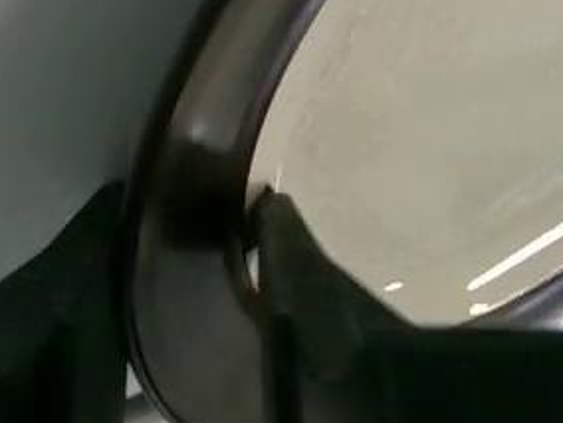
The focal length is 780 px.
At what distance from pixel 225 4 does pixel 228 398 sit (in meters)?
0.09

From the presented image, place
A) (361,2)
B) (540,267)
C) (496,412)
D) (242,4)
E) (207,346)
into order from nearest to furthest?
(496,412) → (242,4) → (361,2) → (207,346) → (540,267)

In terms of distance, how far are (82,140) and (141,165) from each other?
0.02 metres

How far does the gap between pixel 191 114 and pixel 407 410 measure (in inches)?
2.95

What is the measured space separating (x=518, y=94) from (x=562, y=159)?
0.04 m

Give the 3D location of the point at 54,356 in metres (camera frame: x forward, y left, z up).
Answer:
(0.078, 0.023, -0.014)

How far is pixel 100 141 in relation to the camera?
0.13 m

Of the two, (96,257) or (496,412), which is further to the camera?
(96,257)

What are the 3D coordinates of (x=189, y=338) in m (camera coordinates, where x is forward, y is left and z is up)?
(0.140, 0.016, -0.022)

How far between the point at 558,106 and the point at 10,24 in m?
0.13

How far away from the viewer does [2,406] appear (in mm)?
61

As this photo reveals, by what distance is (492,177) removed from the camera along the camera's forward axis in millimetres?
189

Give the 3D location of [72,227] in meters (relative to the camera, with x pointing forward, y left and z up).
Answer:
(0.122, 0.033, -0.002)

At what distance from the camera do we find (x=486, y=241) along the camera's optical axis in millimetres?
206

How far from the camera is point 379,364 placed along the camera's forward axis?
0.137ft

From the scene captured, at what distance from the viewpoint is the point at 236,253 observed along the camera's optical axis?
5.22 inches

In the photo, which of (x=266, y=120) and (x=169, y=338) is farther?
(x=169, y=338)

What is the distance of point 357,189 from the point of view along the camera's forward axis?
0.532ft

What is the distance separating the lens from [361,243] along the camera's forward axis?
0.579 feet

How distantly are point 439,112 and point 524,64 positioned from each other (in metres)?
0.02

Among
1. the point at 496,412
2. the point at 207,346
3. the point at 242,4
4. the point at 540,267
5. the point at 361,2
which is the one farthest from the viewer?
the point at 540,267

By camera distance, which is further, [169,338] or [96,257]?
[169,338]

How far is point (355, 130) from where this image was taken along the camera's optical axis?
148 millimetres
